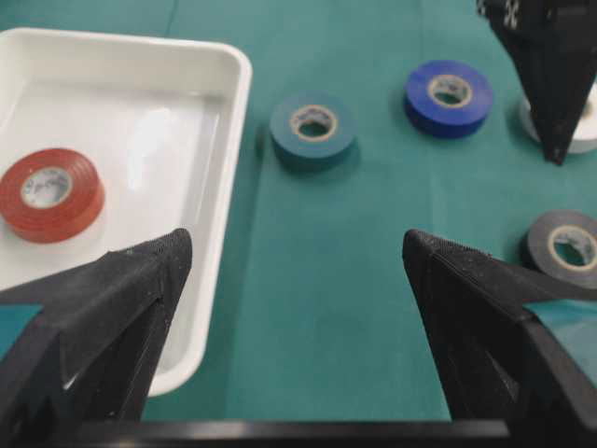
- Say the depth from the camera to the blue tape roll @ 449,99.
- 0.526 metres
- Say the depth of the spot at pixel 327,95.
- 0.507 metres
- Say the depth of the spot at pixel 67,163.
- 0.450 metres
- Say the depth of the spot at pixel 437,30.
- 0.580 metres
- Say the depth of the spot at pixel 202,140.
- 0.500 metres
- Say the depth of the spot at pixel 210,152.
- 0.493 metres
